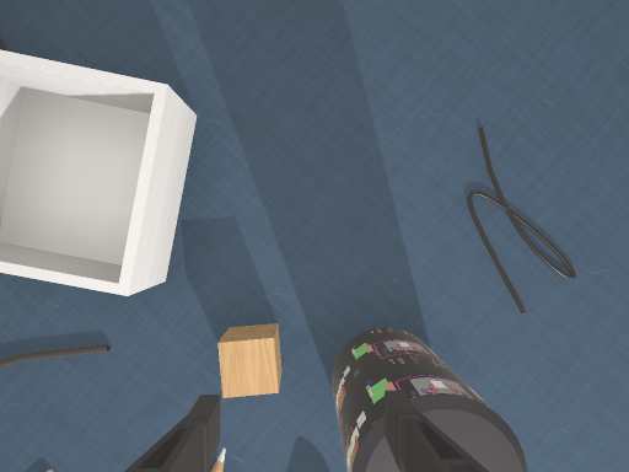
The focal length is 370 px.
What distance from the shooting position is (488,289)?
0.259 meters

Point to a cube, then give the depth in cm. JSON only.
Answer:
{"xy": [250, 360], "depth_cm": 22.1}

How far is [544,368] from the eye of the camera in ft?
0.857

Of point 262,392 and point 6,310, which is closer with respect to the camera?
point 262,392

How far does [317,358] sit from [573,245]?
19.7cm

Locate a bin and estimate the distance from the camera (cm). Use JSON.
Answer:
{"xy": [89, 175], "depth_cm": 24.5}

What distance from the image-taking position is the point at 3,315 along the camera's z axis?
0.249m

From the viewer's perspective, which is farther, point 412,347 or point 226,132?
point 226,132

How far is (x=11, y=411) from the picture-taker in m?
0.250

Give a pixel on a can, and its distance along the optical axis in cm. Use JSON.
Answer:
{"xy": [428, 390], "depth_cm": 15.5}

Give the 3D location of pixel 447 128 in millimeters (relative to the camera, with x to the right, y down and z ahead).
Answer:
(93, -75, 255)

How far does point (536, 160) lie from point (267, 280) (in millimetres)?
206

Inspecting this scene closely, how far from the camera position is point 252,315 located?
0.254 m

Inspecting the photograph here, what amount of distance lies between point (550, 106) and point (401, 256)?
0.148 metres

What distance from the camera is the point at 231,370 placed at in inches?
8.68

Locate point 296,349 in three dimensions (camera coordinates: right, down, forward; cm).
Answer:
(-1.2, 7.9, 25.5)

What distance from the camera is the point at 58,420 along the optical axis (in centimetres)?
25.2

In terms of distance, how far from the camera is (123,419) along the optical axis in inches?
9.96

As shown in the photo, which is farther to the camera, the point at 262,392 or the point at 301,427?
the point at 301,427

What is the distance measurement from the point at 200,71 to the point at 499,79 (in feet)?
0.675
